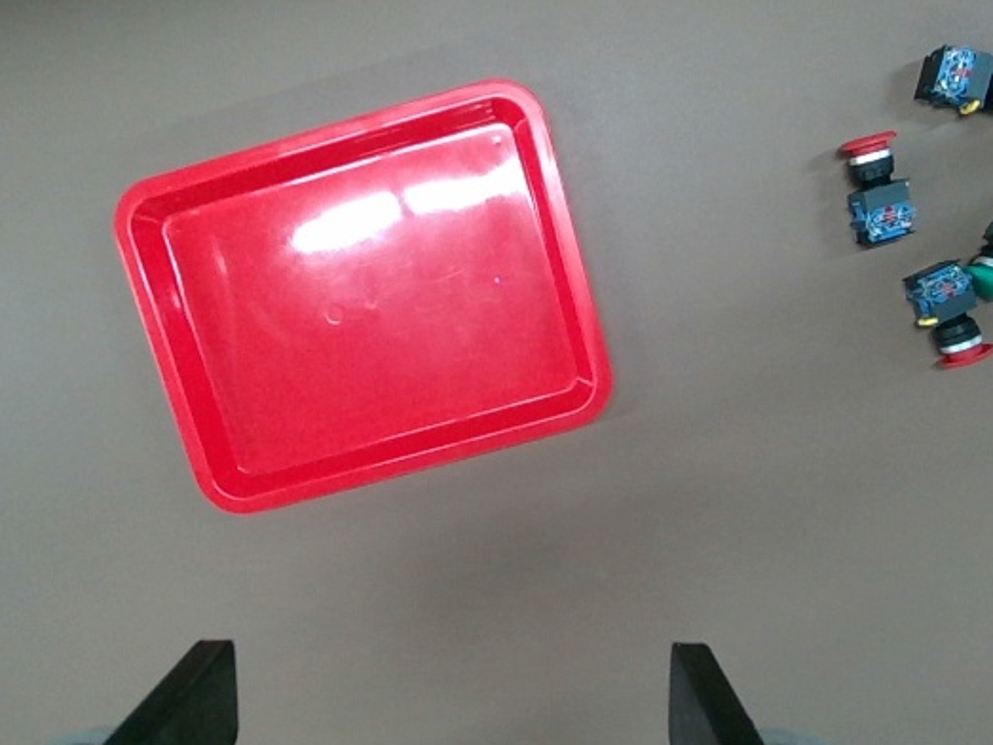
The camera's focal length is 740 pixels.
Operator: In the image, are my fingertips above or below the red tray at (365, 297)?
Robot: The fingertips appear below the red tray at (365, 297) in the image.
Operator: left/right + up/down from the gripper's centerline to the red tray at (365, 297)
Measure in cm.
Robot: 10 cm left and 9 cm up in the tool frame.
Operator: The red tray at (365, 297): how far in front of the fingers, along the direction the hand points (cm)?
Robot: 42 cm more.
